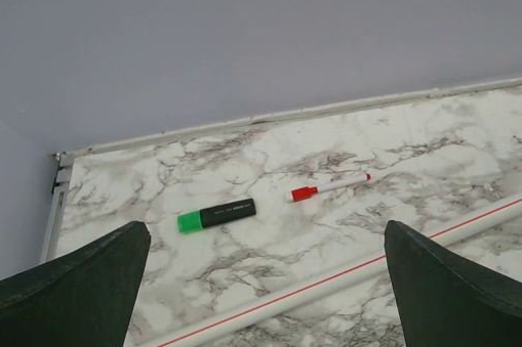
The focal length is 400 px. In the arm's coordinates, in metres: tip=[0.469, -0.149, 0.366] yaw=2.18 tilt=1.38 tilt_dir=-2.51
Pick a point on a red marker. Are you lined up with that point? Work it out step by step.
Red marker: pixel (305, 192)
Where the gripper would land, going straight down: (326, 344)
Error right in the picture ≈ -0.017 m
Error up in the picture ≈ 0.185 m
Picture right, in the arm's axes = (cos(yaw), sin(yaw)) = (cos(2.18), sin(2.18)) = (-0.572, 0.820)
Picture up, in the arm's axes = (-sin(yaw), cos(yaw)) = (-0.820, -0.572)
Move = error right × picture right + error up × picture up = -0.017 × (-0.572, 0.820) + 0.185 × (-0.820, -0.572) = (-0.142, -0.120) m
Goal = tip + move = (0.469, -0.149) + (-0.142, -0.120) = (0.327, -0.269) m
Length of the move = √((-0.142)² + (-0.120)²) = 0.186 m
Lined up (within 0.02 m)? 0.186 ≥ 0.02, so no
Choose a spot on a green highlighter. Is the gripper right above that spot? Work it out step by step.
Green highlighter: pixel (225, 213)
Where the gripper would land, going straight down: (326, 344)
Error right in the picture ≈ -0.123 m
Error up in the picture ≈ 0.164 m
Picture right, in the arm's axes = (cos(yaw), sin(yaw)) = (cos(2.18), sin(2.18)) = (-0.572, 0.820)
Picture up, in the arm's axes = (-sin(yaw), cos(yaw)) = (-0.820, -0.572)
Move = error right × picture right + error up × picture up = -0.123 × (-0.572, 0.820) + 0.164 × (-0.820, -0.572) = (-0.064, -0.195) m
Goal = tip + move = (0.469, -0.149) + (-0.064, -0.195) = (0.405, -0.344) m
Length of the move = √((-0.064)² + (-0.195)²) = 0.205 m
Lined up (within 0.02 m)? 0.205 ≥ 0.02, so no
